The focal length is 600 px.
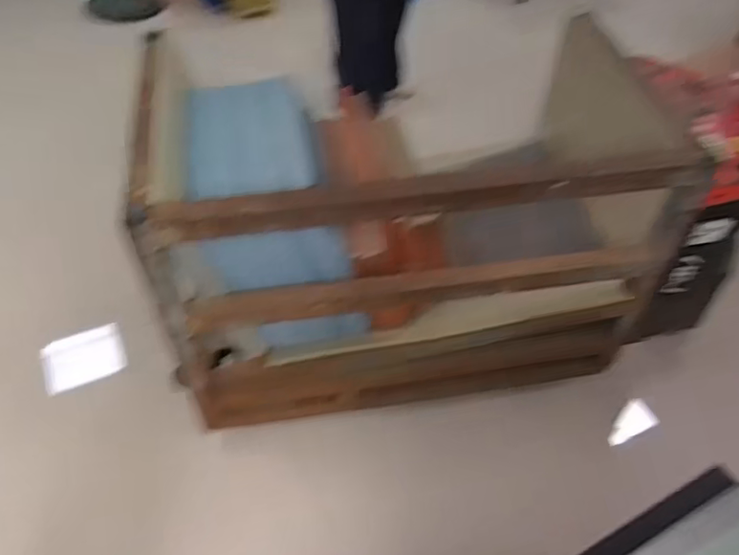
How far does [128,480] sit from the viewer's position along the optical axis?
4.547ft

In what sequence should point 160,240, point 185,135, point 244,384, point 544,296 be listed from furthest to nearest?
point 544,296, point 244,384, point 185,135, point 160,240

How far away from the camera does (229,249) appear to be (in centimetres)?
107.8

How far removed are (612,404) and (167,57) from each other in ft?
4.488

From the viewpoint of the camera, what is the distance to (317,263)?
45.55 inches

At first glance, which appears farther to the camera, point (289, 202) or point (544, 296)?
point (544, 296)

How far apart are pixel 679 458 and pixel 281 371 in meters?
1.007

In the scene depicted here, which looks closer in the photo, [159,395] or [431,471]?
[159,395]

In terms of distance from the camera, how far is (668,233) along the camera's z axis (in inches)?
50.68

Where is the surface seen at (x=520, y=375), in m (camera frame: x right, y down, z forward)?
(0.430, 0.281, 1.676)

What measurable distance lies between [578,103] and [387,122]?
0.562 m

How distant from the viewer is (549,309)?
1559 mm

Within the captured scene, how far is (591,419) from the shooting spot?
1.607 meters

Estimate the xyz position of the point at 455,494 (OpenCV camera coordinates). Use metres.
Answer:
(0.238, 0.600, 1.597)

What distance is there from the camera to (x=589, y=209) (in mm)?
1578

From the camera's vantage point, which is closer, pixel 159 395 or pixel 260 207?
pixel 260 207

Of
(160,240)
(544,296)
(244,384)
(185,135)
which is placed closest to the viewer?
(160,240)

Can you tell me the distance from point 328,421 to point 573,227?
872 mm

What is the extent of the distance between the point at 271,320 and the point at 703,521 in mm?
791

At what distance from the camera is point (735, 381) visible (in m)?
1.371

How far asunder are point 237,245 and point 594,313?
925mm

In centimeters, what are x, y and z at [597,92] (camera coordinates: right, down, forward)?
(56.4, -45.2, 152.2)

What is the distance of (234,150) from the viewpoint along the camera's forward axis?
122.0 centimetres
